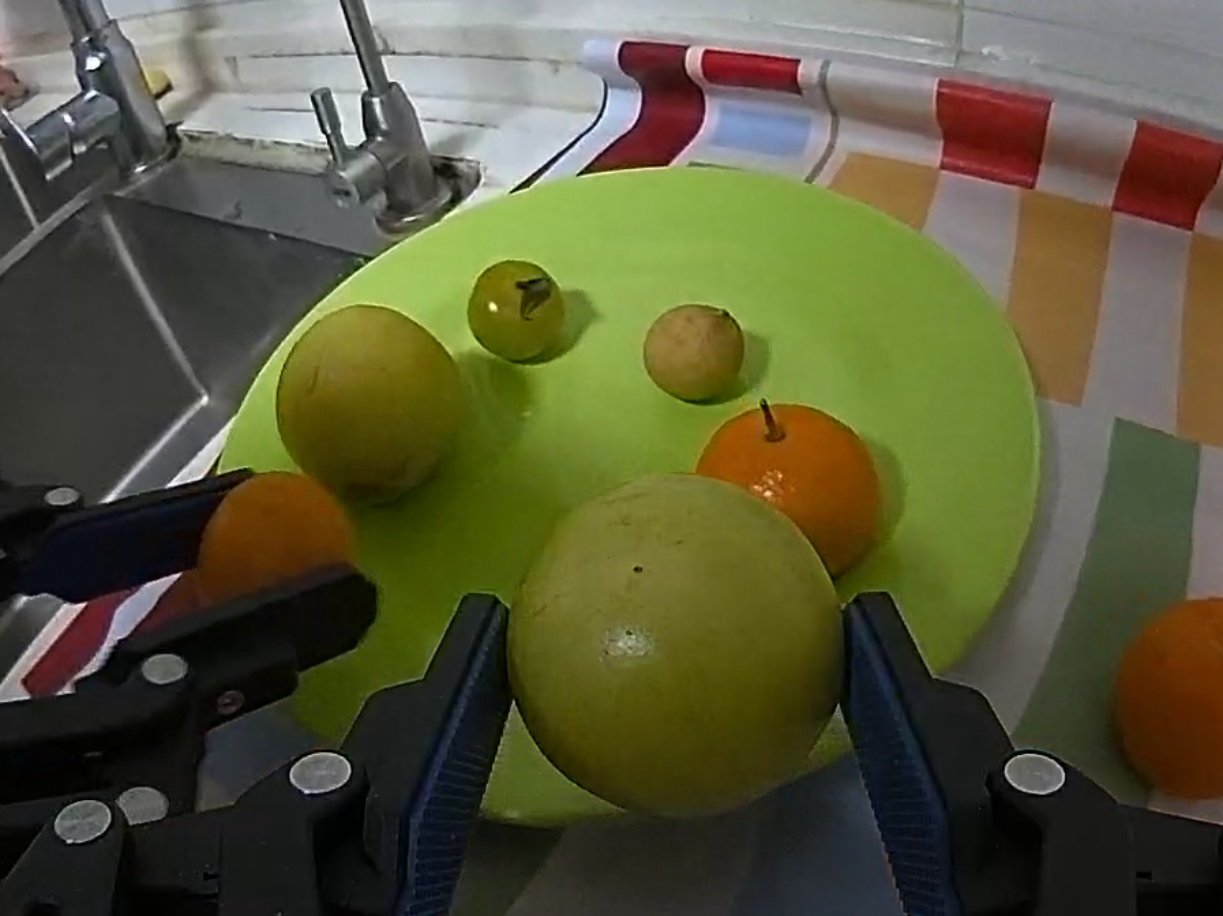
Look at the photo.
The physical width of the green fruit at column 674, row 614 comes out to 4.4 centimetres.
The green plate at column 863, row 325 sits 23.6 centimetres from the camera.
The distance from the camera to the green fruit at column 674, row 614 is 10.0 centimetres.
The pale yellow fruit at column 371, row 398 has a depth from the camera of 19.2 centimetres.
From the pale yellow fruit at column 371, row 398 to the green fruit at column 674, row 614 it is 12.0 centimetres.
